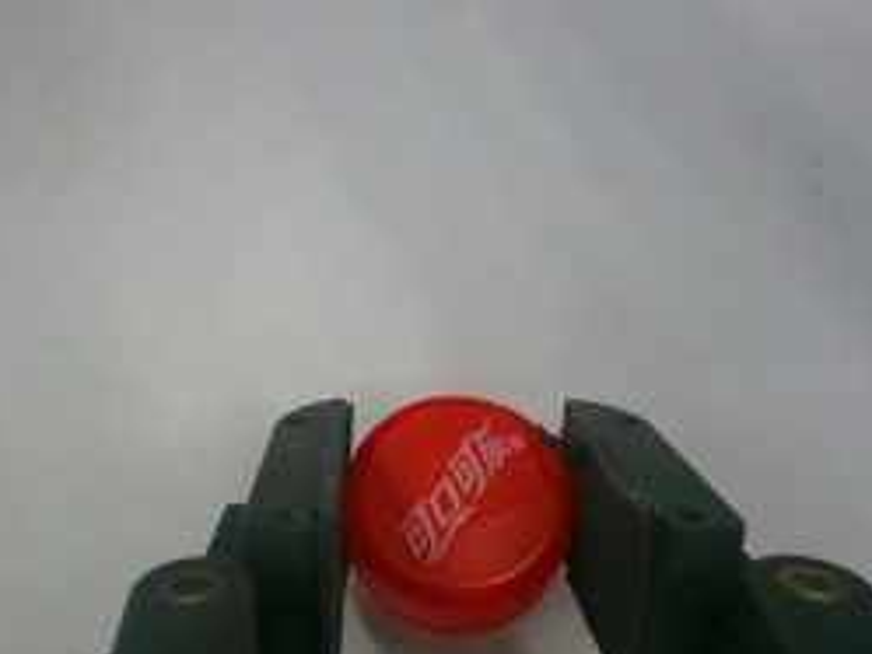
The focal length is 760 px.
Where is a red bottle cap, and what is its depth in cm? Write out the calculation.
Position in the image: (460, 515)
Edges: (460, 396), (460, 634)
Size in the image = 634 − 396 = 238 px
Real size ≈ 2.6 cm
Depth = focal length × real size ÷ size in the image = 760 × 2.6 ÷ 238 = 8.3 cm
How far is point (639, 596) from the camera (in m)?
0.074
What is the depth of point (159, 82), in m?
0.144
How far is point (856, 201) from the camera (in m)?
0.126
